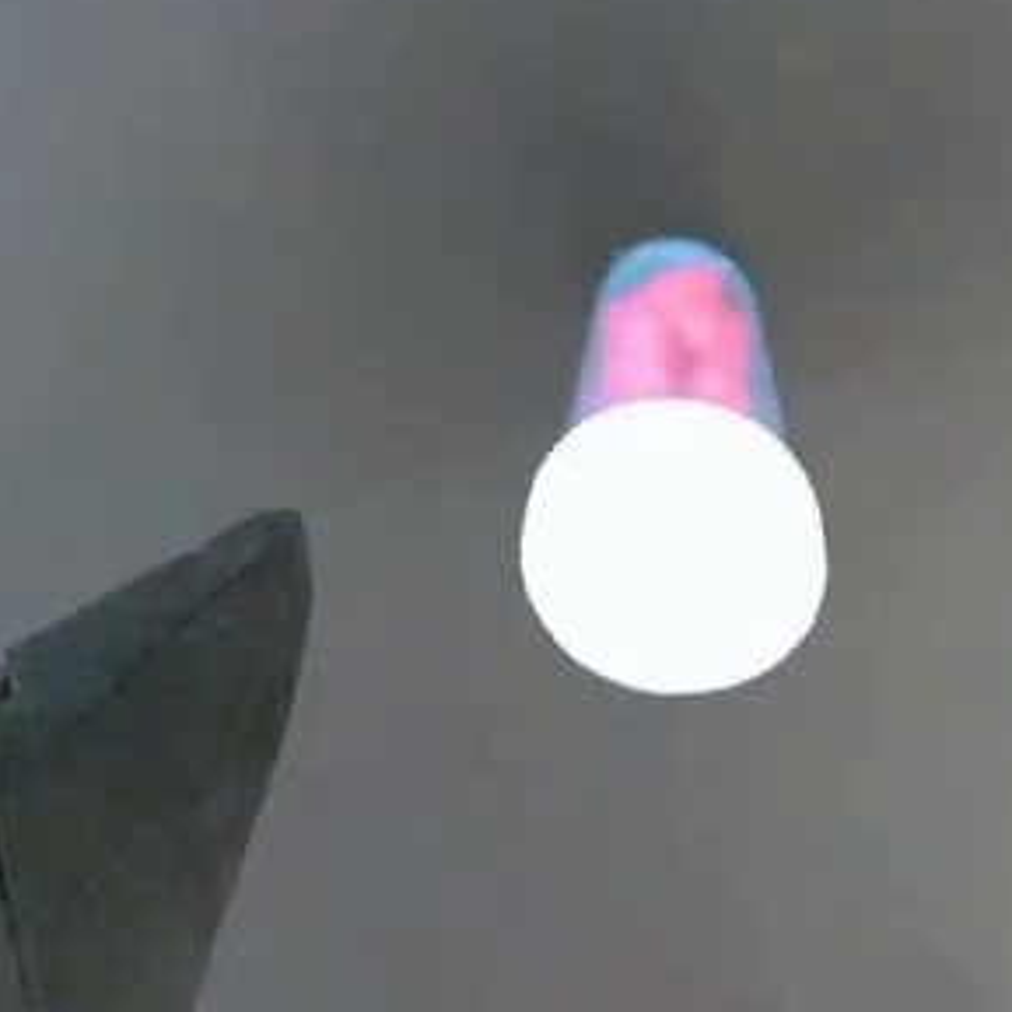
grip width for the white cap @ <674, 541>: 2.6 cm
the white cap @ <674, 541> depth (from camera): 9.9 cm
